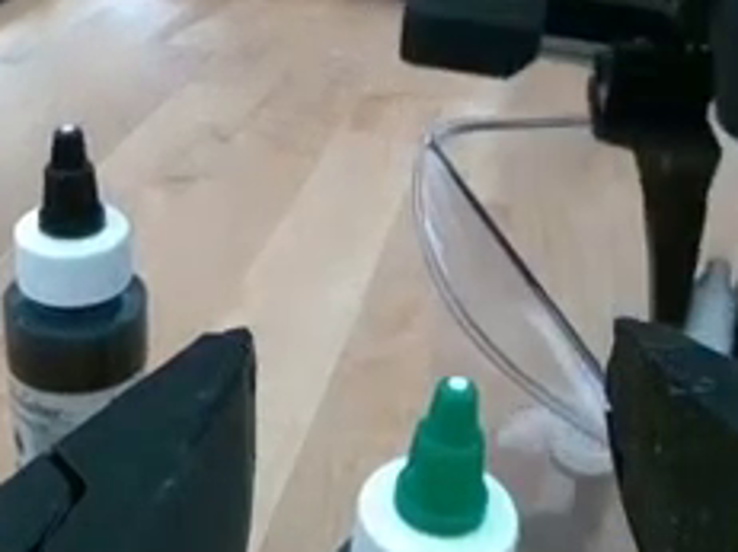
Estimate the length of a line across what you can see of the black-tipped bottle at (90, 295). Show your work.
Physical size ≈ 3.3 cm
Opposite edges: (4, 295), (145, 295)
Size in pixels = 145 - 4 = 141 px
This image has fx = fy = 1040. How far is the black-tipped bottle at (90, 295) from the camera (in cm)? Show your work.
Distance = focal length · physical size / size in pixels = 1040 · 3.3 / 141 = 24.3 cm
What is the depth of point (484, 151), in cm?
51.4
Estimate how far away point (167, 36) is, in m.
0.618
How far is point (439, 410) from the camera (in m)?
0.161
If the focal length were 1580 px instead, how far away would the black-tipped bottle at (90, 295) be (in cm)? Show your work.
Distance = focal length · physical size / size in pixels = 1580 · 3.3 / 141 = 37.0 cm
